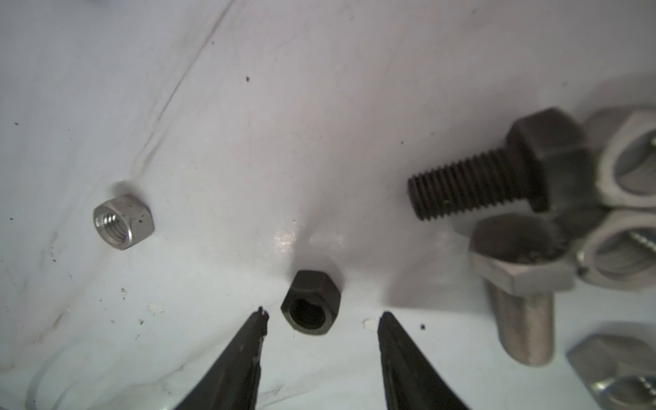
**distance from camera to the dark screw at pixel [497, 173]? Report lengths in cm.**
6

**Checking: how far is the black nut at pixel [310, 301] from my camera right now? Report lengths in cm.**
10

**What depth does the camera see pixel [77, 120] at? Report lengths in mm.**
111

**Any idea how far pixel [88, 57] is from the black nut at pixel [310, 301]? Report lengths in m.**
0.14

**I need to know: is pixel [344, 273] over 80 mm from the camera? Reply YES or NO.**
YES

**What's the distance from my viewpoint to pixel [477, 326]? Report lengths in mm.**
97

